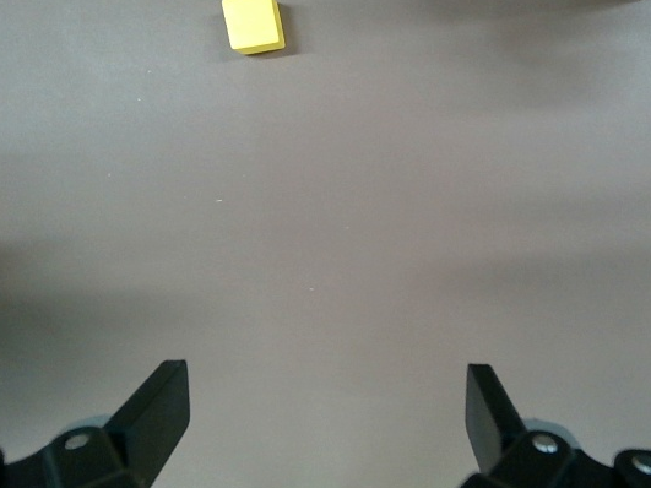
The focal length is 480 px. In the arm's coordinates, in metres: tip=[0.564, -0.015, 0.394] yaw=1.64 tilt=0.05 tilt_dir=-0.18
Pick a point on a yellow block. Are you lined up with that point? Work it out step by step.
Yellow block: pixel (253, 17)
Going straight down, the gripper lands at: (354, 200)
Error right in the picture ≈ -0.094 m
Error up in the picture ≈ 0.192 m
Picture right, in the arm's axes = (cos(yaw), sin(yaw)) = (cos(1.64), sin(1.64)) = (-0.069, 0.998)
Picture up, in the arm's axes = (-sin(yaw), cos(yaw)) = (-0.998, -0.069)
Move = error right × picture right + error up × picture up = -0.094 × (-0.069, 0.998) + 0.192 × (-0.998, -0.069) = (-0.185, -0.107) m
Target = tip + move = (0.564, -0.015) + (-0.185, -0.107) = (0.379, -0.122) m
Length of the move = √((-0.185)² + (-0.107)²) = 0.214 m
Lined up (within 0.02 m)? 0.214 ≥ 0.02, so no
